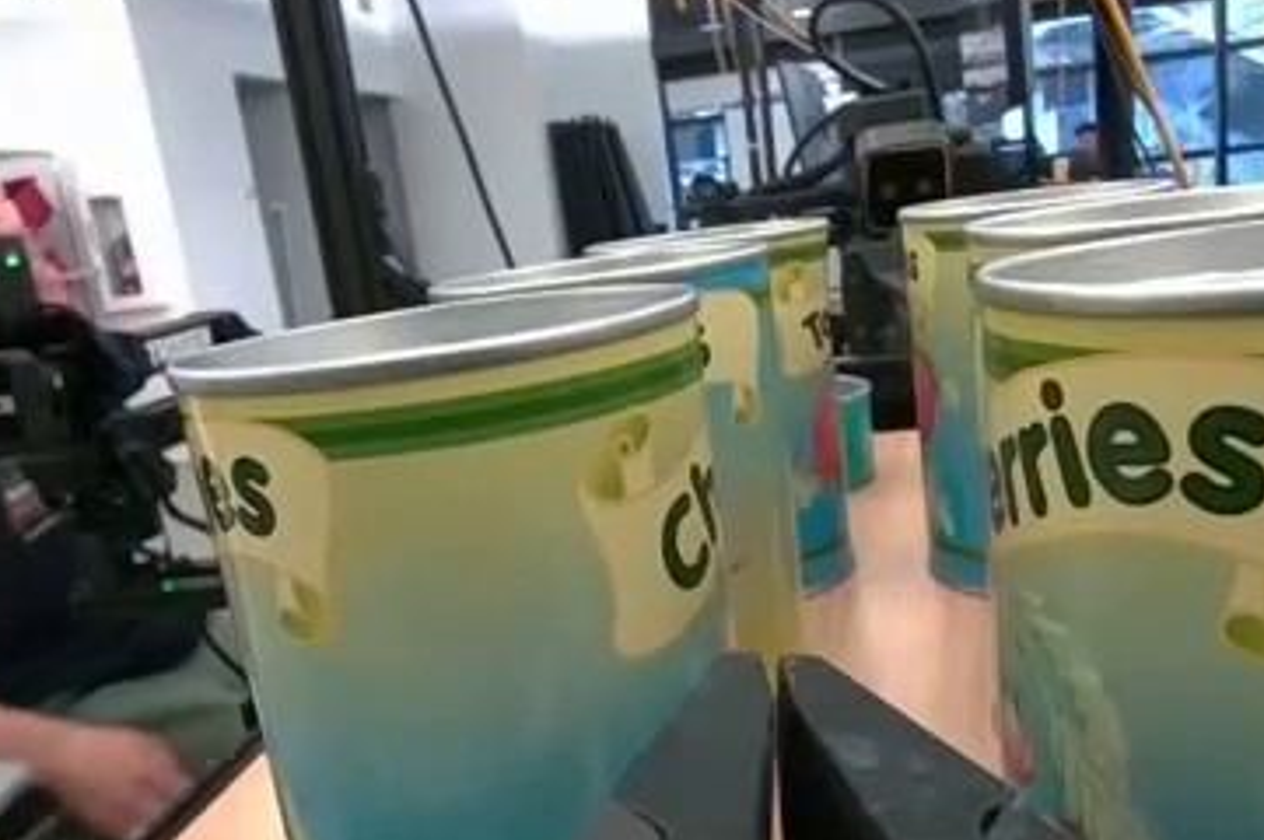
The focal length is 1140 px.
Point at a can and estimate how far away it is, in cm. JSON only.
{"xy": [453, 453], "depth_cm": 12.1}
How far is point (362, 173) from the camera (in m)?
0.76
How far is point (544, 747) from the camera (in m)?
0.13
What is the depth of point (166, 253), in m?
5.28
